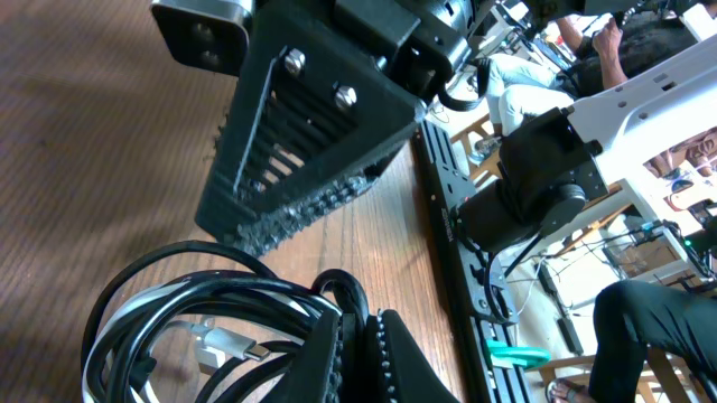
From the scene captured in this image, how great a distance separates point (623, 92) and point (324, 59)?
27.9 cm

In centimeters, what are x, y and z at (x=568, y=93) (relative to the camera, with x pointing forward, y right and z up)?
(183.3, 105.3, 55.2)

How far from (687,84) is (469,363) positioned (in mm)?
269

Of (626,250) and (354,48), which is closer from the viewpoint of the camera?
(354,48)

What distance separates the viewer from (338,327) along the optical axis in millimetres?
86

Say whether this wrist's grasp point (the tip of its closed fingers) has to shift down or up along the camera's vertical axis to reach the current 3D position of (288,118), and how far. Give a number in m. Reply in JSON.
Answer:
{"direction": "up", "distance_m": 0.062}

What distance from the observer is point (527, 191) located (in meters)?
0.315

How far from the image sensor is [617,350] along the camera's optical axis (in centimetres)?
107.3

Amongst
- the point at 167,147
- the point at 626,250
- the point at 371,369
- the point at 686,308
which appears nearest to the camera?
the point at 371,369

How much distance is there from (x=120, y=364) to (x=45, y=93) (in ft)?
0.682

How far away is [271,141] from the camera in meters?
0.124

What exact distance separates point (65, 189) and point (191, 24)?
0.430 feet

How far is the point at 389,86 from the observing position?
11.7 cm

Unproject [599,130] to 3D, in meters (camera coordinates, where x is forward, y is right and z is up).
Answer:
(0.285, 0.188, 0.057)

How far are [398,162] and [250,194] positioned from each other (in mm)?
350

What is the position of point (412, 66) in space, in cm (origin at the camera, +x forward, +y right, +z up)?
(12.9, 1.8, 4.8)

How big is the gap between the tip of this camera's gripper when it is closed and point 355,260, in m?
0.220

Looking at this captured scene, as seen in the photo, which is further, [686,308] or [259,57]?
[686,308]

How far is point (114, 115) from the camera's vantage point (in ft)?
0.837

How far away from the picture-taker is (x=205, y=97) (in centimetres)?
31.9

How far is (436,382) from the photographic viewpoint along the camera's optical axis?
61mm

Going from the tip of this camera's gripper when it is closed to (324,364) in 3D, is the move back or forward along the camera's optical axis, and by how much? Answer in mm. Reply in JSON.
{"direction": "back", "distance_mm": 29}

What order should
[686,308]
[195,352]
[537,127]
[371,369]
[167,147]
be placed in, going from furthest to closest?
1. [686,308]
2. [537,127]
3. [167,147]
4. [195,352]
5. [371,369]

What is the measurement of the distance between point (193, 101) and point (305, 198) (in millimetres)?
240

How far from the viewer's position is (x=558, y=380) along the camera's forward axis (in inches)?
58.59

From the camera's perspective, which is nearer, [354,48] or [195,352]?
[354,48]

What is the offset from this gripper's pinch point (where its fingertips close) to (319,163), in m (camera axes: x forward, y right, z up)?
(0.023, -0.012, 0.046)
